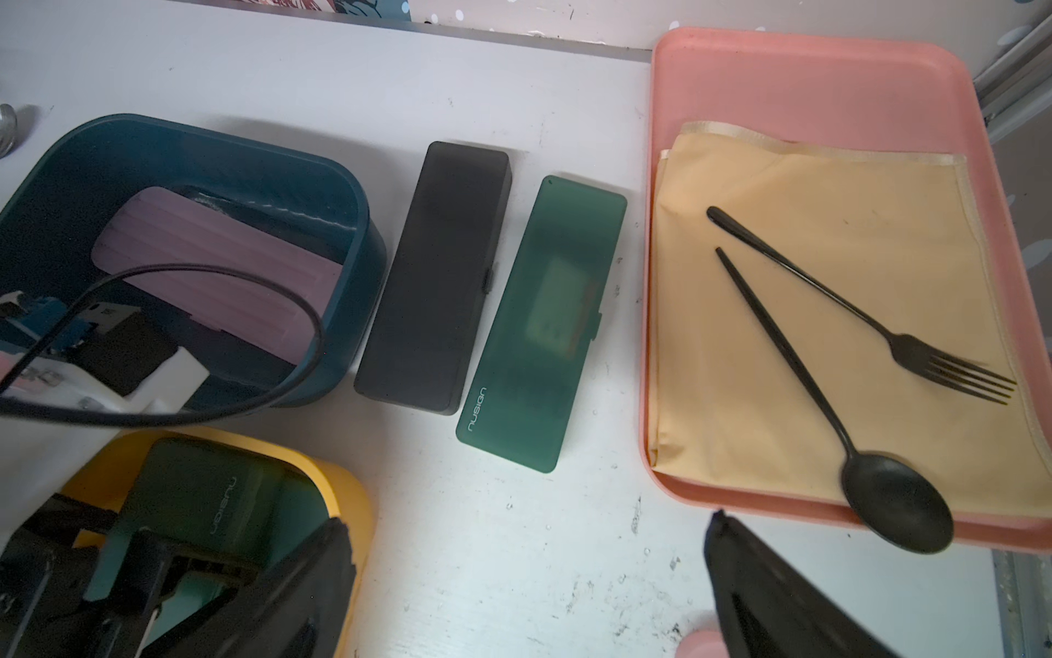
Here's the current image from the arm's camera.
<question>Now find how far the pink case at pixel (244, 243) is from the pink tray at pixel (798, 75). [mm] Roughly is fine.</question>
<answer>492</answer>
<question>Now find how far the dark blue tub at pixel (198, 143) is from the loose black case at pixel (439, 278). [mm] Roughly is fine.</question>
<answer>205</answer>
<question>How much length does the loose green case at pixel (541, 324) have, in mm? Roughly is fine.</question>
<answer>196</answer>
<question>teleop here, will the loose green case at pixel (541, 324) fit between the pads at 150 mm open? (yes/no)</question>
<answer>Yes</answer>
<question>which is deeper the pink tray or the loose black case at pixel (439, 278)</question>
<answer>pink tray</answer>
